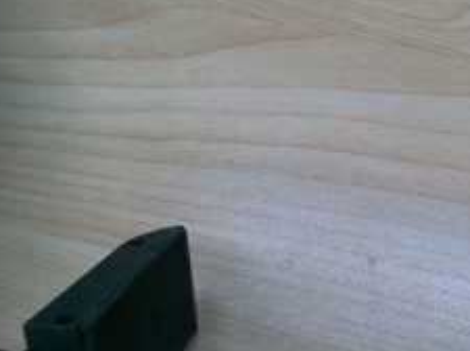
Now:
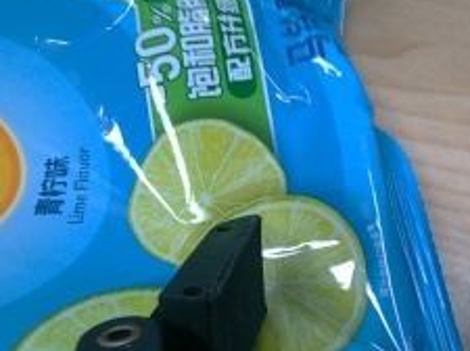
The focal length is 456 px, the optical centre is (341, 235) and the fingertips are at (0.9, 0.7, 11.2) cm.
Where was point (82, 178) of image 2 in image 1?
out of view
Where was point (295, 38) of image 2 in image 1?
out of view
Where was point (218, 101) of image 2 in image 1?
out of view
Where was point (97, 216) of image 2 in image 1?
out of view
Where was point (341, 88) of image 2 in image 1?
out of view
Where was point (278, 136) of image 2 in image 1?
out of view
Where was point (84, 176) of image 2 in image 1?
out of view
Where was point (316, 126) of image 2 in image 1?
out of view
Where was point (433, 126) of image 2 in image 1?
[12, 64]
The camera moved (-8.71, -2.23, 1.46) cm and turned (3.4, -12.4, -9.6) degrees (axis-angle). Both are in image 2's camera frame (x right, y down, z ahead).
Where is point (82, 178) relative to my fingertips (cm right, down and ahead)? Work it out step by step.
In image 1: out of view, so can't triangulate
Depth ~ 11.1 cm
Right of the camera = (x - centre x) * depth / focal length = (82 - 341) * 11.1 / 456 = -6.3 cm
Down from the camera = (y - centre y) * depth / focal length = (178 - 235) * 11.1 / 456 = -1.4 cm
Offset = (right, down, depth) - fingertips = (-6.3, -1.4, 11.1) - (0.9, 0.7, 11.2) = (-7.2, -2.1, -0.1) cm
Between the fingers? no
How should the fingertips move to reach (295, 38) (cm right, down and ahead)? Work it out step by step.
In image 1: out of view, so can't triangulate
Depth ~ 13.6 cm
Right of the camera = (x - centre x) * depth / focal length = (295 - 341) * 13.6 / 456 = -1.4 cm
Down from the camera = (y - centre y) * depth / focal length = (38 - 235) * 13.6 / 456 = -5.9 cm
Offset = (right, down, depth) - fingertips = (-1.4, -5.9, 13.6) - (0.9, 0.7, 11.2) = (-2.3, -6.6, 2.4) cm
Between the fingers? no
